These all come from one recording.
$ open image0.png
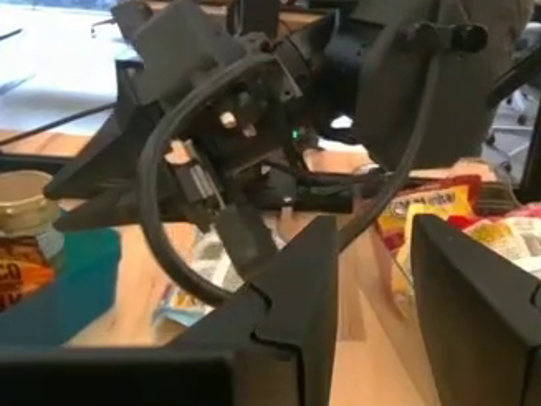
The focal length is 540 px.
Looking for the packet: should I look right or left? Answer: Left.
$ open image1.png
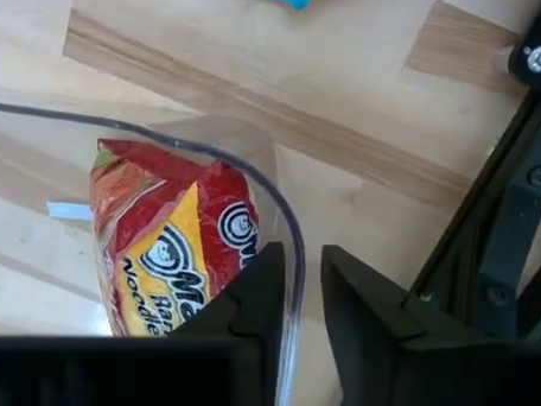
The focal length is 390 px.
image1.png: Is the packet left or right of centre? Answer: Left.
